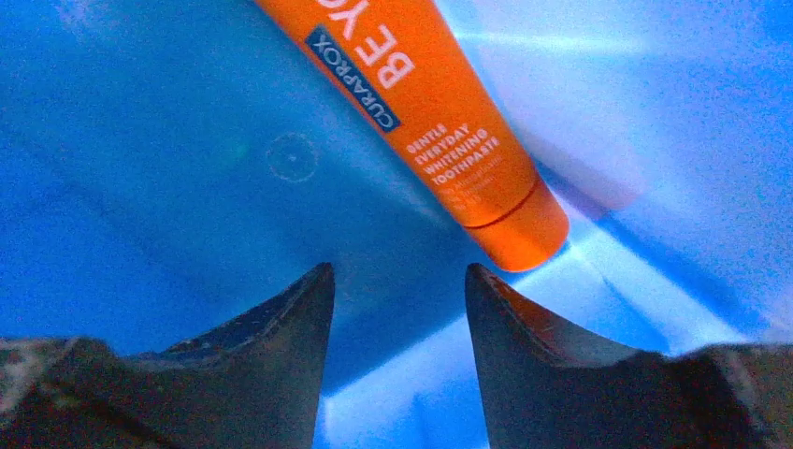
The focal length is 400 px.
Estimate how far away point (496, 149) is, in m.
0.12
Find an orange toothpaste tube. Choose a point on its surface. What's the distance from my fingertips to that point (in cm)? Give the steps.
Where the fingertips would meet: at (398, 272), depth ≈ 14.9 cm
Orange toothpaste tube: at (439, 122), depth ≈ 11.3 cm
Forward = object depth - fingertip depth = 11.3 - 14.9 = -3.6 cm
Right of the fingertips ≈ 1.2 cm
Down from the fingertips ≈ -4.6 cm
Total distance = √(forward² + right² + down²) = √((-3.6)² + 1.2² + (-4.6)²) = 6.0 cm
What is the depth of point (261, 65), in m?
0.12
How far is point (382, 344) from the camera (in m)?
0.17
